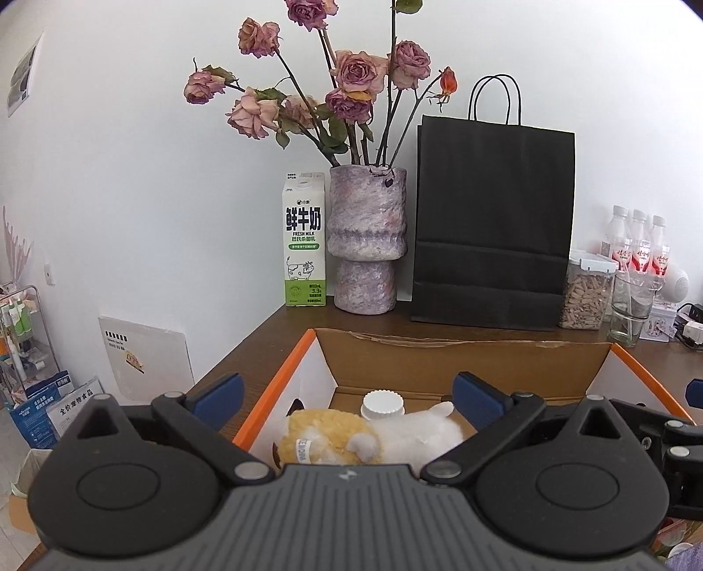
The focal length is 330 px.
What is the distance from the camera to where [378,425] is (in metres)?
0.209

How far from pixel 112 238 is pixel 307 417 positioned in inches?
37.09

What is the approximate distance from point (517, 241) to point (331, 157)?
0.320 m

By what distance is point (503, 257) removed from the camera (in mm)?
471

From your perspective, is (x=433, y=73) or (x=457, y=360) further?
(x=433, y=73)

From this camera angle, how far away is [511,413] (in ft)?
0.269

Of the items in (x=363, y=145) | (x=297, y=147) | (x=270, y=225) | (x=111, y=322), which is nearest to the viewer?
(x=363, y=145)

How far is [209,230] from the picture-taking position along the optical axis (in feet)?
2.281

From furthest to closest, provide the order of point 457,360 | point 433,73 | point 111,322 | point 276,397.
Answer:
point 111,322 > point 433,73 > point 457,360 > point 276,397

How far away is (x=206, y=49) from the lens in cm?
55.9

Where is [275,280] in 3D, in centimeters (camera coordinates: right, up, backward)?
(-15.8, 2.9, -69.4)

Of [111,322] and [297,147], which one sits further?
[111,322]

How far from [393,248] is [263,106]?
0.292 meters

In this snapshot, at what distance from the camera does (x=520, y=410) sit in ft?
0.273

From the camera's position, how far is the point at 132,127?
65.9cm

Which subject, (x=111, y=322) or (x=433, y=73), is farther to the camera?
(x=111, y=322)

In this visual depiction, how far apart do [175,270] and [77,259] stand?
515 mm

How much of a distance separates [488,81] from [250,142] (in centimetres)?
48.7

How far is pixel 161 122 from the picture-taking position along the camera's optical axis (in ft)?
2.095

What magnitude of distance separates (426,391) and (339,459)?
7.89 inches

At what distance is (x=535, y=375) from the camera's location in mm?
296

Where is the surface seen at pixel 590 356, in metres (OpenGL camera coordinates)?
(0.259, -0.067, -0.278)

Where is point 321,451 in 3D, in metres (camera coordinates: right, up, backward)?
(-0.013, -0.075, -0.143)
